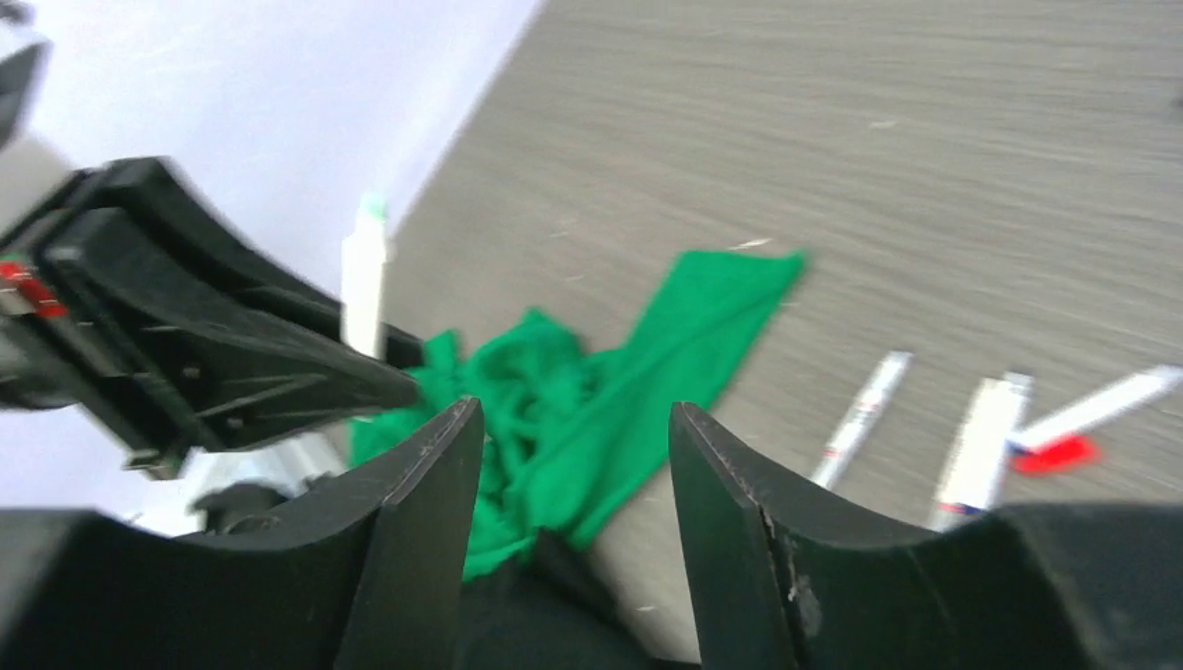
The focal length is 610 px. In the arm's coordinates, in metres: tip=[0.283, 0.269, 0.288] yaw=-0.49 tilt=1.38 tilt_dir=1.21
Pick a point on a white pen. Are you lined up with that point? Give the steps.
White pen: at (872, 398)
Going straight down, the gripper lands at: (823, 549)
Offset right in the picture ≈ 0.045 m
Offset up in the picture ≈ 0.083 m
Picture right, in the arm's axes = (cos(yaw), sin(yaw)) = (cos(-0.49), sin(-0.49)) = (0.882, -0.471)
Picture up, in the arm's axes = (-sin(yaw), cos(yaw)) = (0.471, 0.882)
Move = offset right × picture right + offset up × picture up = 0.045 × (0.882, -0.471) + 0.083 × (0.471, 0.882) = (0.079, 0.052) m
Target = tip + move = (0.283, 0.269) + (0.079, 0.052) = (0.362, 0.321) m
Distance to move = √(0.079² + 0.052²) = 0.095 m
Lined up (within 0.02 m)? 0.095 ≥ 0.02, so no
